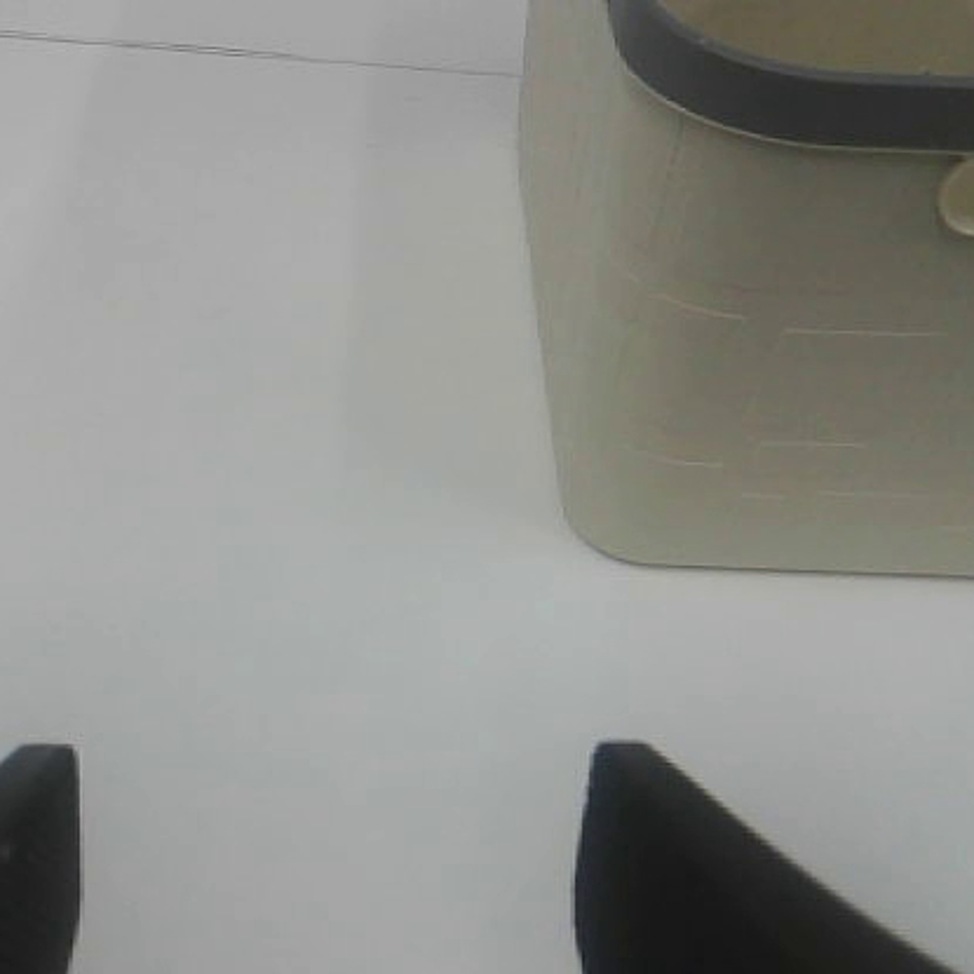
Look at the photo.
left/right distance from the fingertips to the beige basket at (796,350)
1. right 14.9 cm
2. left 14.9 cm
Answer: 1. right 14.9 cm
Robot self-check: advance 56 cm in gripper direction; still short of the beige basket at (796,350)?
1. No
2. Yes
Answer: 1. No
